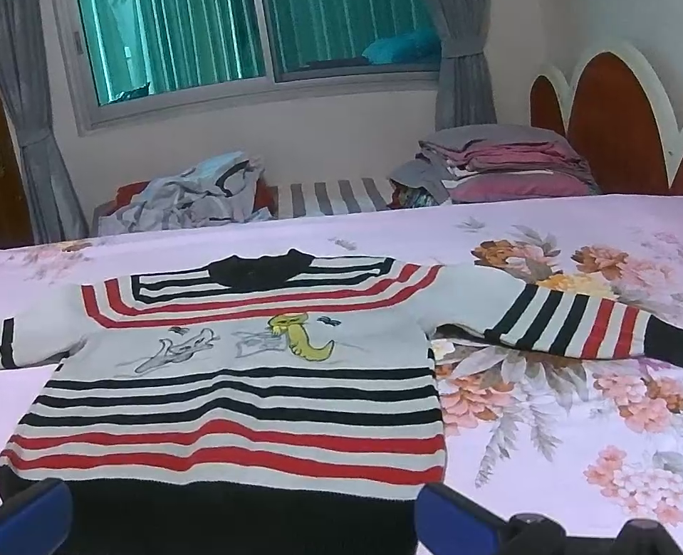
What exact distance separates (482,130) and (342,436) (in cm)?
137.8

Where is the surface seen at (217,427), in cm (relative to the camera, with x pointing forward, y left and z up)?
(45.9, 11.2, -13.6)

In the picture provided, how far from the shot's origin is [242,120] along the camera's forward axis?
2.15 m

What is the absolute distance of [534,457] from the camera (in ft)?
1.37

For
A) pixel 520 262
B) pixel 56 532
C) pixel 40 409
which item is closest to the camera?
pixel 56 532

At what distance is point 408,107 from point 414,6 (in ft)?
1.56

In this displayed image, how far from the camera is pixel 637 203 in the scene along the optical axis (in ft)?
3.11

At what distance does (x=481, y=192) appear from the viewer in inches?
53.73

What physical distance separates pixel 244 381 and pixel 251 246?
1.246 ft

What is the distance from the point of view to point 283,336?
609mm

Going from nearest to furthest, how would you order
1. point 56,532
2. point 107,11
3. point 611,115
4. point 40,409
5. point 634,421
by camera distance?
point 56,532, point 634,421, point 40,409, point 611,115, point 107,11

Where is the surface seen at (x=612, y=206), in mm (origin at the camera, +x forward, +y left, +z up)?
(938, -533, 155)

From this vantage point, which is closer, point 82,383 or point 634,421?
point 634,421

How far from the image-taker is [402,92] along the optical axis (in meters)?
2.19

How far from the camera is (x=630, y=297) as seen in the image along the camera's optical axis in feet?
2.14

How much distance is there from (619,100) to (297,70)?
1.33 metres

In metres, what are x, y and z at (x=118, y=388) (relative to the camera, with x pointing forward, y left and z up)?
(0.531, 0.242, -0.118)

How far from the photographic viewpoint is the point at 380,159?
7.438ft

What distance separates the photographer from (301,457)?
16.79 inches

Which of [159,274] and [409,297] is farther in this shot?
[159,274]

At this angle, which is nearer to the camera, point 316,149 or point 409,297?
point 409,297

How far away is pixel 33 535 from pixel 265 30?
7.547 feet

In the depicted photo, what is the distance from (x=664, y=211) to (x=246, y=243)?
809mm
